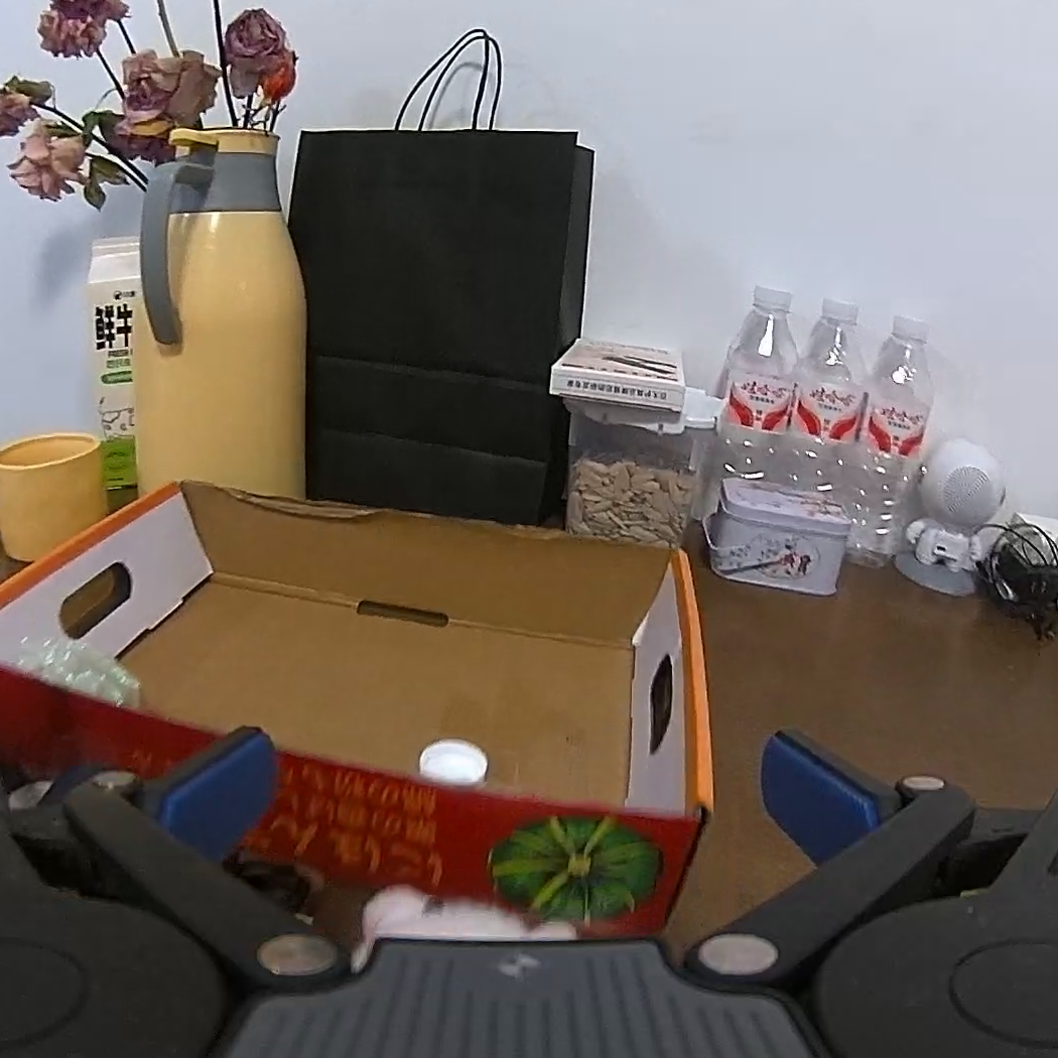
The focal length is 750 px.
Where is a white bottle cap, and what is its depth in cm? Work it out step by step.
Pixel: (452, 759)
Edge pixels: (418, 759), (488, 766)
Size in the image = √((488 − 418)² + (766 − 759)²) = 70 px
Physical size ≈ 3.1 cm
Depth = focal length × physical size / size in the image = 750 × 3.1 / 70 = 33.2 cm
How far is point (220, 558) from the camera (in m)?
0.475
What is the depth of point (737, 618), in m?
0.514
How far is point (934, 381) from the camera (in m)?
0.603
